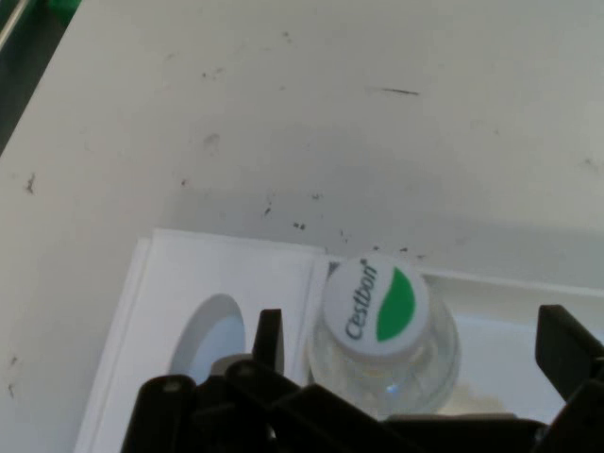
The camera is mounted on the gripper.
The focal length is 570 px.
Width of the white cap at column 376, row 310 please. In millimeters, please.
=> 30 mm.
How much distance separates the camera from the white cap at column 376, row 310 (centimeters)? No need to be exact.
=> 16 cm.
